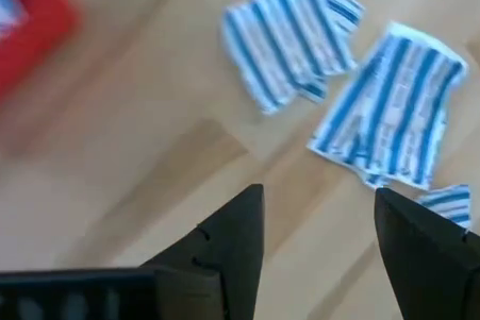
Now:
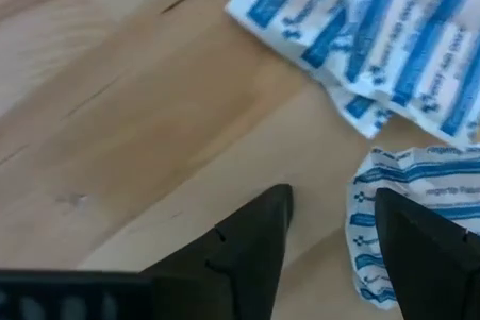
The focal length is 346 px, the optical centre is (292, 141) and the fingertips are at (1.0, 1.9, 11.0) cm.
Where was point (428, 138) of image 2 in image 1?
[410, 186]
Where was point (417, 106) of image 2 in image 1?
[400, 173]
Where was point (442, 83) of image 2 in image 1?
[409, 160]
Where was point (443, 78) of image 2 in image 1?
[409, 158]
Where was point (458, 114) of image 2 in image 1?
[420, 173]
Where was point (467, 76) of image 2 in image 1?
[421, 154]
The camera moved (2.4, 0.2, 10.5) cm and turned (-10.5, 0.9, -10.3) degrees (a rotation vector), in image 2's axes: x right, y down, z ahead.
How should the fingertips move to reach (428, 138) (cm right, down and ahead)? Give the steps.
Same point in image 1: (410, 186)
Lens distortion: small
Without the rotation = (410, 186) rotated by (10.5, -0.9, 10.3) degrees = (398, 142)
Disparity in x = 398 − 428 = -30 px
Pixels from centre = 398 − 292 = 106 px
Depth = (focal length × move right − pixels from centre × move ahead) / disparity = (346 × 2.4 − 106 × 10.5) / (-30) = (830.4 − 1113) / (-30) = -282.6 / (-30) = 9.4 cm
Right of the camera = (x − centre x) × depth / focal length = (428 − 292) × 9.4 / 346 = 3.7 cm
Down from the camera = (y − centre y) × depth / focal length = (138 − 141) × 9.4 / 346 = -0.1 cm
Offset = (right, down, depth) − fingertips = (3.7, -0.1, 9.4) − (1.0, 1.9, 11.0) = (2.7, -2.0, -1.6) cm
Would the fingertips close on that exact spot? no
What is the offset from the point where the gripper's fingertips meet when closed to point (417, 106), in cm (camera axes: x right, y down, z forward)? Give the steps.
Same point in image 1: (400, 173)
Lens distortion: small
Without the rotation = (400, 173) rotated by (10.5, -0.9, 10.3) degrees = (392, 128)
Disparity in x = 392 − 417 = -25 px
Pixels from centre = 392 − 292 = 100 px
Depth = (focal length × move right − pixels from centre × move ahead) / disparity = (346 × 2.4 − 100 × 10.5) / (-25) = (830.4 − 1050) / (-25) = -219.6 / (-25) = 8.8 cm
Right of the camera = (x − centre x) × depth / focal length = (417 − 292) × 8.8 / 346 = 3.2 cm
Down from the camera = (y − centre y) × depth / focal length = (106 − 141) × 8.8 / 346 = -0.9 cm
Offset = (right, down, depth) − fingertips = (3.2, -0.9, 8.8) − (1.0, 1.9, 11.0) = (2.2, -2.8, -2.2) cm
Would the fingertips close on that exact spot? no
